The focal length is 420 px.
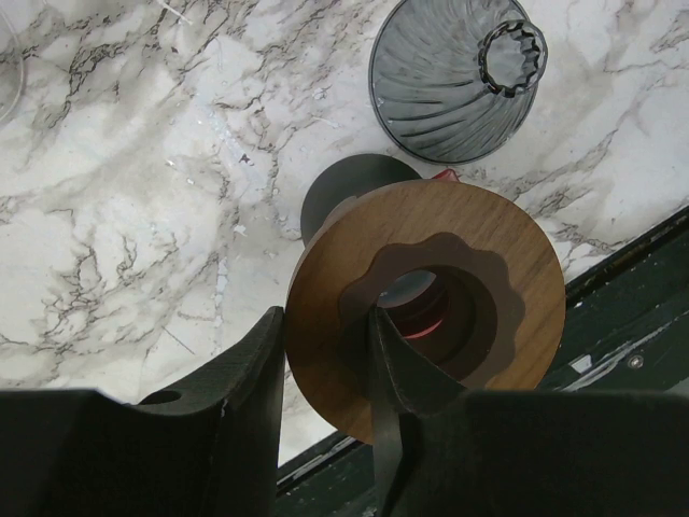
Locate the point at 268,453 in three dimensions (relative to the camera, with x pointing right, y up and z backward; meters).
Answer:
(-0.018, -0.043, -0.096)

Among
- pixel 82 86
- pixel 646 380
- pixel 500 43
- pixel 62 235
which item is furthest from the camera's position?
pixel 646 380

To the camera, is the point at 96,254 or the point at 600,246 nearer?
the point at 96,254

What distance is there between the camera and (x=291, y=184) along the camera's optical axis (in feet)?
0.914

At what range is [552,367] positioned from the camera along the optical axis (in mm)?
341

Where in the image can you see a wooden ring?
[431, 312]

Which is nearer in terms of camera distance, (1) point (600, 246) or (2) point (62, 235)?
(2) point (62, 235)

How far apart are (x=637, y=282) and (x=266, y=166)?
293 mm

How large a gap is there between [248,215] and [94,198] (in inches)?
3.88

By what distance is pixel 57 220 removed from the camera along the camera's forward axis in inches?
10.74

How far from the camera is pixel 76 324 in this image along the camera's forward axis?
0.972 ft

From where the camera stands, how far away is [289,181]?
0.278 m

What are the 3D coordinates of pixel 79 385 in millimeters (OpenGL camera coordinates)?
(-201, -90, -311)

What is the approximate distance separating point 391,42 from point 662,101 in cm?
19.0

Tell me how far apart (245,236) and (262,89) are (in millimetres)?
94

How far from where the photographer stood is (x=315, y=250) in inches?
5.24

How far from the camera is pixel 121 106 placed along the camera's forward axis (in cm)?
25.5

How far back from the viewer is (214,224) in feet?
0.927
